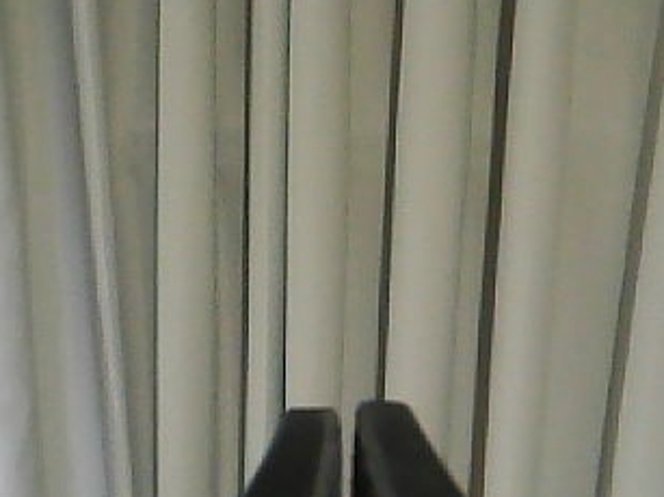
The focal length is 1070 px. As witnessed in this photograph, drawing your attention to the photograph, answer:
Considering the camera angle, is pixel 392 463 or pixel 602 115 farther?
pixel 602 115

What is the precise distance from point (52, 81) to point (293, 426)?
963mm

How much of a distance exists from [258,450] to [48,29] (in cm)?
47.8

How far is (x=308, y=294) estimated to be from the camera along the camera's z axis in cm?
107.4

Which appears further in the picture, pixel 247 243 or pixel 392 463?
pixel 247 243

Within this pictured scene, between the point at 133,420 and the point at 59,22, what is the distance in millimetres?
417

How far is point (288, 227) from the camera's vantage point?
1053 mm

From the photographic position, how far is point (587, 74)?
105.4cm

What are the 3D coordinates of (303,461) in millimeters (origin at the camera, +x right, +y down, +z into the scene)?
(-3, 20, 102)

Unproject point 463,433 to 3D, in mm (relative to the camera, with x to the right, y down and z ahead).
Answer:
(144, 201, 1167)

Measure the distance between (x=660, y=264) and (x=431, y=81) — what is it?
0.969 feet

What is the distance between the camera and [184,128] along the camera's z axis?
3.427ft

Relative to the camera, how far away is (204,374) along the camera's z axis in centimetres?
112.8

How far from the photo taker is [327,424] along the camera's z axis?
11.1cm

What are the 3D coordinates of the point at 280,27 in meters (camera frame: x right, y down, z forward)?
(-0.049, -0.214, 1.028)

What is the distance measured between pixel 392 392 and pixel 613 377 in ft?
0.778

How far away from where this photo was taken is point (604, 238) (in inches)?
43.55

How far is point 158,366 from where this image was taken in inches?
43.69

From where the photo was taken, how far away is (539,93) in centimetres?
102.1

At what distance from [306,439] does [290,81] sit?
3.050 feet

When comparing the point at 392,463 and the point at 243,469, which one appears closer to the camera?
the point at 392,463
